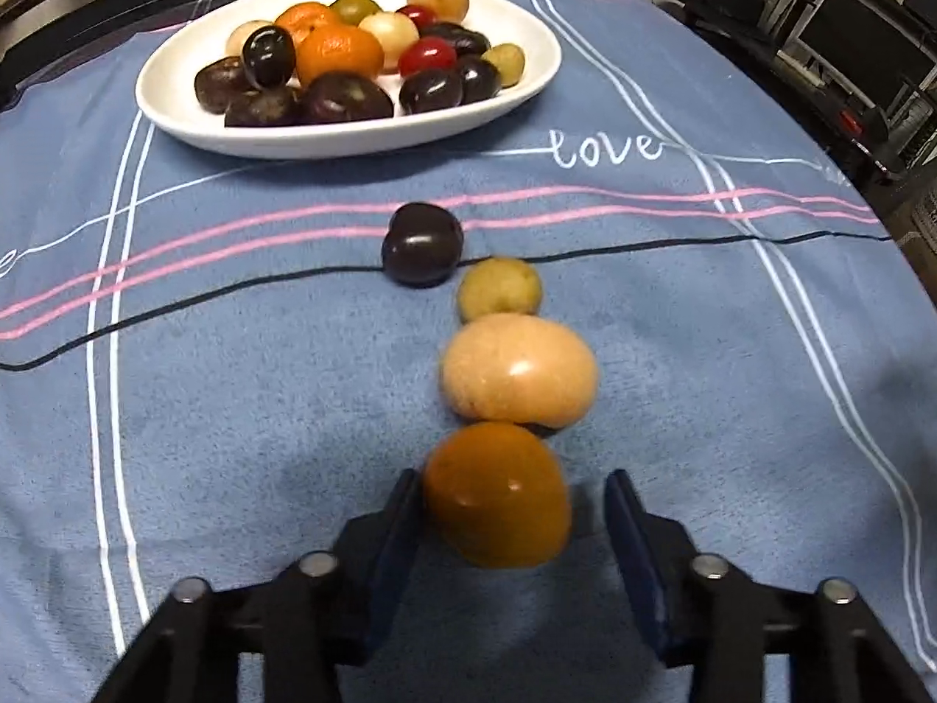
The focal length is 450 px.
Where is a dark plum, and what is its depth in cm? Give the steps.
Pixel: (420, 253)
Edge pixels: (384, 236), (461, 256)
Apparent span = sqrt((461 - 384)**2 + (256 - 236)**2) = 80 px
Real span ~ 2.8 cm
Depth = focal length * real span / apparent span = 450 * 2.8 / 80 = 15.8 cm
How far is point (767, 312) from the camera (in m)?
0.20
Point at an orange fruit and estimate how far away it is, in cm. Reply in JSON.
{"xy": [499, 504], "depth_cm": 10.4}
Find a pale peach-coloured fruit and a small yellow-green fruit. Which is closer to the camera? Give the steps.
Pale peach-coloured fruit: pixel (519, 371), depth ~ 11.8 cm
Small yellow-green fruit: pixel (499, 287), depth ~ 14.5 cm
Depths: 11.8 < 14.5
Closer to the camera: pale peach-coloured fruit
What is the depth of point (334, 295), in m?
0.15
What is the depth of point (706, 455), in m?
0.15
